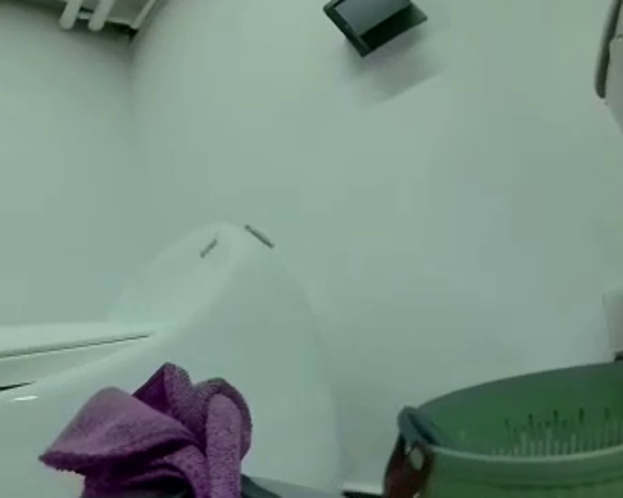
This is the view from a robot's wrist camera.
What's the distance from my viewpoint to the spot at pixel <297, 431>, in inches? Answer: 9.0 inches
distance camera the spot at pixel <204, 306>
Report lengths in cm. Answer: 20.8 centimetres
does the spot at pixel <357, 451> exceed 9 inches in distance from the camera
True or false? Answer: True
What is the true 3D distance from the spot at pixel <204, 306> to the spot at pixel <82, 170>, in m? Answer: 1.235 metres
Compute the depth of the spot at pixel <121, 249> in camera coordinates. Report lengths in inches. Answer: 39.0 inches
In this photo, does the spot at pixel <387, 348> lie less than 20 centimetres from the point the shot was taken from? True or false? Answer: False
